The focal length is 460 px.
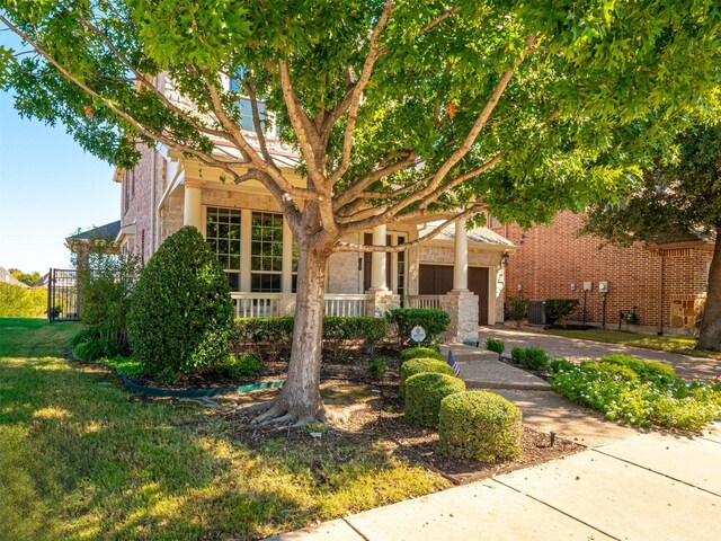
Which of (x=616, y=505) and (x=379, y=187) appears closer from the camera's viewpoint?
(x=616, y=505)

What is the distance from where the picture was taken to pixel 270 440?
15.5 ft

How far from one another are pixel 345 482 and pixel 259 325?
209 inches

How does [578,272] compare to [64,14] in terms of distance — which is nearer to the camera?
[64,14]

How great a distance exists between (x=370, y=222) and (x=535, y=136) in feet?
6.61

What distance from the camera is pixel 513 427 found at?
4402 millimetres

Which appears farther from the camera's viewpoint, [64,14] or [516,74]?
[516,74]

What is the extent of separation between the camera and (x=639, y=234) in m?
12.9

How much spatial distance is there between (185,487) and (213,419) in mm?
1859

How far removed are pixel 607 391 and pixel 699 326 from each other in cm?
1206

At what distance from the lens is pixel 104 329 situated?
373 inches

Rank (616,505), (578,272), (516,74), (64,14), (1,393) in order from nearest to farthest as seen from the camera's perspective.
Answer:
(616,505)
(64,14)
(516,74)
(1,393)
(578,272)

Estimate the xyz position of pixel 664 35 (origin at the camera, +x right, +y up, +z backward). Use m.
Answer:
(2.26, 1.75, -3.44)

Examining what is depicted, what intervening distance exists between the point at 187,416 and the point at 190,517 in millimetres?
2576

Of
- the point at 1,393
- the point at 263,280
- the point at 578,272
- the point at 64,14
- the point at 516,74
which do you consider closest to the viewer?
the point at 64,14

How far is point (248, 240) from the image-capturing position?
36.3 feet

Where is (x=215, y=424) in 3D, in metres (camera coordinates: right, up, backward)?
(-1.63, -1.73, -5.21)

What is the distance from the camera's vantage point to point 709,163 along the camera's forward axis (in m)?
10.9

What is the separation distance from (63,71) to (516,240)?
20762 millimetres

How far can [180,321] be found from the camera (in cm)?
648

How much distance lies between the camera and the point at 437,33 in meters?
4.28

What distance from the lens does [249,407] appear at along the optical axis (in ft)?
19.0

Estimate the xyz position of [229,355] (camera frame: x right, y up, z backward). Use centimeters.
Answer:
(-205, -133, -720)
